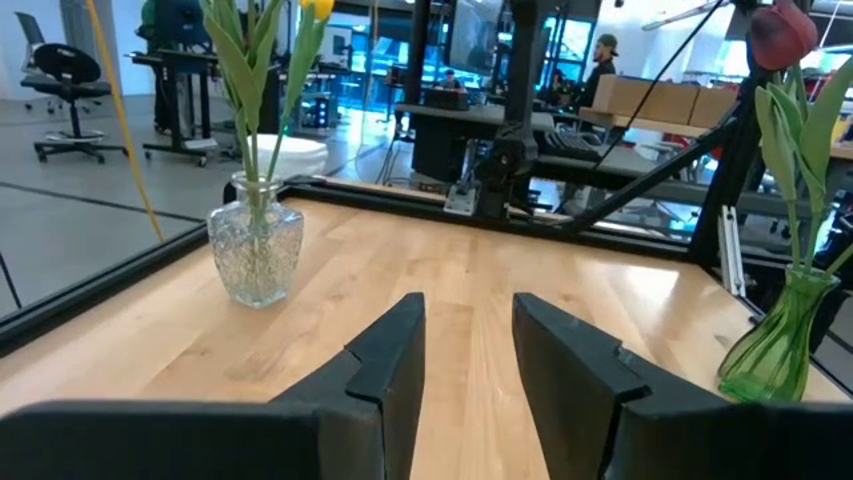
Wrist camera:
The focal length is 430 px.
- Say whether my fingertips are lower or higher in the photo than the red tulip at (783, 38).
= Lower
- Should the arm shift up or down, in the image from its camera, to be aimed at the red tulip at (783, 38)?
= up
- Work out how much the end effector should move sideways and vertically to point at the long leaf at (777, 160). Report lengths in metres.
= right 0.268, up 0.002
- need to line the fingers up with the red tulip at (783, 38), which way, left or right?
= right
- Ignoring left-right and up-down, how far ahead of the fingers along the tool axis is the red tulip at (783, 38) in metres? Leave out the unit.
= 0.225
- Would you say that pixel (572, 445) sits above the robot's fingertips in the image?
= No
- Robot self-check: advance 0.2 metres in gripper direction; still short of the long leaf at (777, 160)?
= Yes
